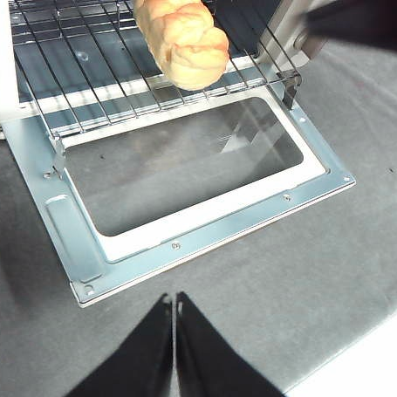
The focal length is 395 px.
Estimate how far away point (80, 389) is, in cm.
7.2
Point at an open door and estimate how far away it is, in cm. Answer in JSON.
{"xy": [202, 234], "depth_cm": 32.1}
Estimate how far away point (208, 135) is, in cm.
42.6
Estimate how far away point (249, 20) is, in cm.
40.0
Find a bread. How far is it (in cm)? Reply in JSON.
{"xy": [184, 34], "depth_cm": 30.4}
